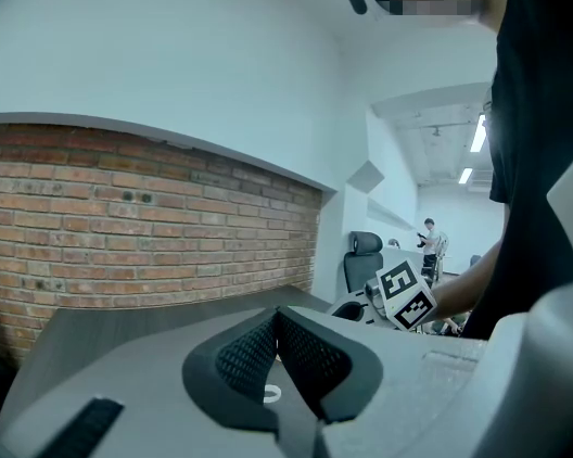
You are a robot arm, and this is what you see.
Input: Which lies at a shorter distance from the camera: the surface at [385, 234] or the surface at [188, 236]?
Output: the surface at [188, 236]
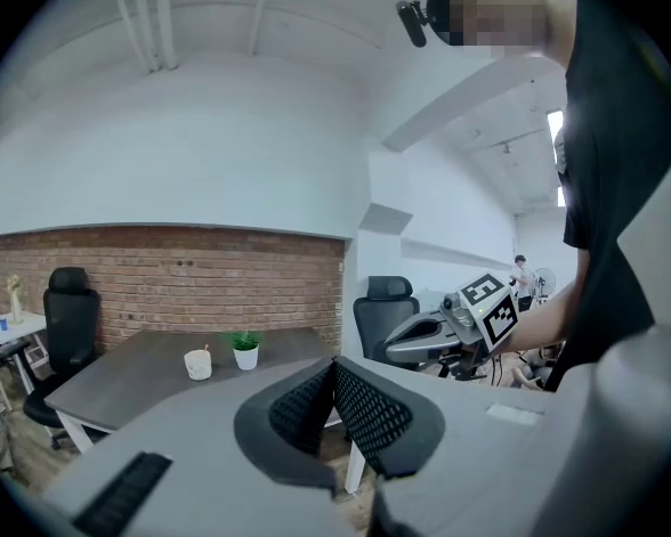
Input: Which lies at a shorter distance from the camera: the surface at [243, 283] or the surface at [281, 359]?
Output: the surface at [281, 359]
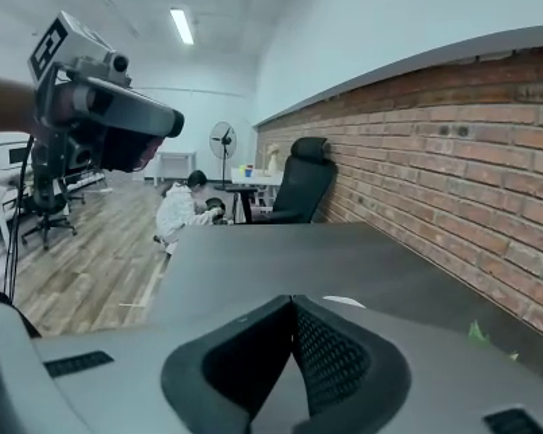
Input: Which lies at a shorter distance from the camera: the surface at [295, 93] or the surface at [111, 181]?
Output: the surface at [295, 93]
